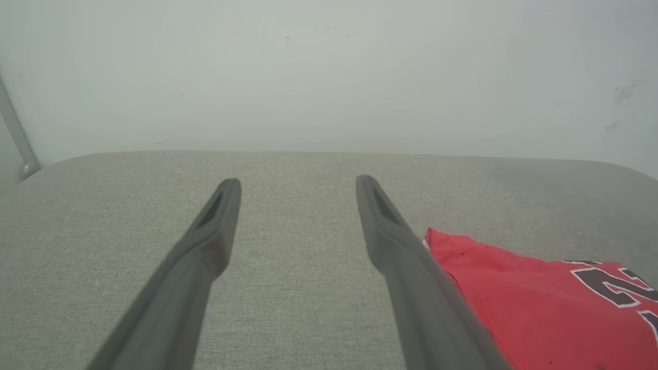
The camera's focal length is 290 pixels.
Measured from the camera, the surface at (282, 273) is 27 cm away.
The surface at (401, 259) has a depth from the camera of 7 cm.
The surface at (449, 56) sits 58 cm from the camera.
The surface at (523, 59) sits 61 cm from the camera.
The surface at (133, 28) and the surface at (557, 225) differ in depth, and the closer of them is the surface at (557, 225).
